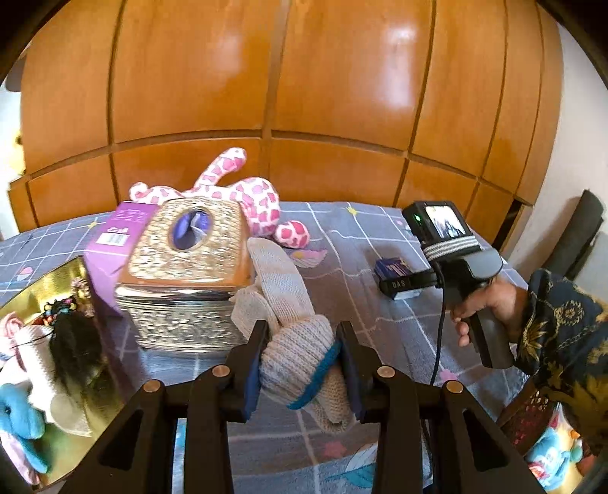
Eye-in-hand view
Operator: depth from camera for pixel (306, 414)
Report lengths in mm. Roughly is fine. Leave out the unit.
Robot: 184
Operator: the ornate silver tissue box near (190, 274) vs the wooden wall near (304, 95), which is further away
Robot: wooden wall
Operator: distance the wooden wall near (304, 95) and the ornate silver tissue box near (190, 274)
Report lengths in mm. Roughly is fine. Leave out the unit.
Robot: 469
Operator: Who is nearer to the camera, pixel (336, 85) or pixel (383, 140)?
Robot: pixel (336, 85)
Operator: Depth-wise, the purple box near (118, 236) or pixel (365, 160): which comes first?
Robot: purple box near (118, 236)
